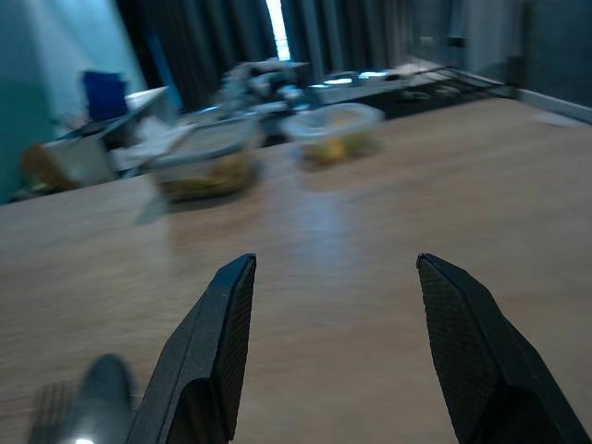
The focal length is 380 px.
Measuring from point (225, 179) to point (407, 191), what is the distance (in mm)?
205

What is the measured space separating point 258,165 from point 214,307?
0.454 metres

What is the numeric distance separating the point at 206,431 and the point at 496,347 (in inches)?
2.18

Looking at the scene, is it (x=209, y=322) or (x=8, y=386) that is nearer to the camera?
(x=209, y=322)

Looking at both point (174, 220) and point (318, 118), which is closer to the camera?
point (174, 220)

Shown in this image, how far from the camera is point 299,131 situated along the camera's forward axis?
0.469 metres

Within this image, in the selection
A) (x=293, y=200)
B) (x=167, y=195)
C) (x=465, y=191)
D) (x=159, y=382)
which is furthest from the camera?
(x=167, y=195)

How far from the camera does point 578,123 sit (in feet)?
1.364

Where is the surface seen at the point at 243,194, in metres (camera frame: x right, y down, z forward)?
(-0.063, -0.027, 0.445)

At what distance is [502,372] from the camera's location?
6.5cm

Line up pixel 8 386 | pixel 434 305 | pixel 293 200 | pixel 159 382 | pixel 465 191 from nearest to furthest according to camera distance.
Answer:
pixel 159 382
pixel 434 305
pixel 8 386
pixel 465 191
pixel 293 200

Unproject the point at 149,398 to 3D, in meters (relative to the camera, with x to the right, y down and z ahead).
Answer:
(-0.025, 0.030, 0.062)

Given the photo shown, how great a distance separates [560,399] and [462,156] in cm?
38.8

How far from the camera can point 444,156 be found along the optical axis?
422 millimetres

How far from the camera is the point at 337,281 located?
272 millimetres

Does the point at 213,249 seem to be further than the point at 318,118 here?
No

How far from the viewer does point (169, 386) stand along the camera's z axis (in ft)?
0.207

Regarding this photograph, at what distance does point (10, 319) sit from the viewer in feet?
1.030

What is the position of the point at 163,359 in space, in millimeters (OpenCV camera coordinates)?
(-25, 26, 69)

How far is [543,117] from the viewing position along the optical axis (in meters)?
0.455

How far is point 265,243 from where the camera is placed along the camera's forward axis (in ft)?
1.115

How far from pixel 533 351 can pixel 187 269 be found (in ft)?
0.971

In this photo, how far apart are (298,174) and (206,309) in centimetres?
39.4
